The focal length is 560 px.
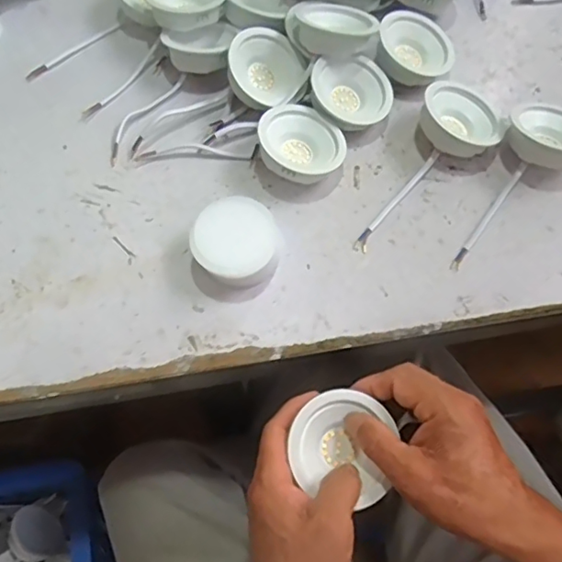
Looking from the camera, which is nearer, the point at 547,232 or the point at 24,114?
the point at 547,232

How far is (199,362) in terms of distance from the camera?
40.3 cm

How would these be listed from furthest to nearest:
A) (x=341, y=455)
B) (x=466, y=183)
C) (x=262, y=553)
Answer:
(x=466, y=183) → (x=341, y=455) → (x=262, y=553)

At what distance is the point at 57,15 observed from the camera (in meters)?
0.552

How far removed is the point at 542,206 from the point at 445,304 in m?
0.122

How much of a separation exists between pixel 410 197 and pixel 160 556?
0.369m

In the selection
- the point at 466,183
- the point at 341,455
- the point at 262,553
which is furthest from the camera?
the point at 466,183

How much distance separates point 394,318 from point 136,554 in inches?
12.07

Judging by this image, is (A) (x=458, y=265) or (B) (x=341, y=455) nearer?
(B) (x=341, y=455)

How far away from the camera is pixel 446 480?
324 millimetres

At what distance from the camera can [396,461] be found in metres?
0.337

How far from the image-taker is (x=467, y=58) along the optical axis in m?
0.522

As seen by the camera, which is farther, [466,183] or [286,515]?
[466,183]

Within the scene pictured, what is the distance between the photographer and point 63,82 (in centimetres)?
51.0

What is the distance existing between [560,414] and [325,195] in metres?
0.841

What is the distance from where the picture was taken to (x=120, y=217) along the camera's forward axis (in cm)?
45.2

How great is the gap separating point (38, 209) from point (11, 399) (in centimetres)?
15.4

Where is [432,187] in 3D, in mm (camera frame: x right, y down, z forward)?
(124, -76, 461)

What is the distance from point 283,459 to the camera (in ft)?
1.151

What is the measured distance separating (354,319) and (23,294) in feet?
0.819

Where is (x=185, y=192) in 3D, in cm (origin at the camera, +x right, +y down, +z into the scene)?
(-7.8, -7.3, 46.2)

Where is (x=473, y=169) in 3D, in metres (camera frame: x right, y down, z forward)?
(0.160, -0.093, 0.468)

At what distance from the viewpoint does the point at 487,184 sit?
46.5 cm
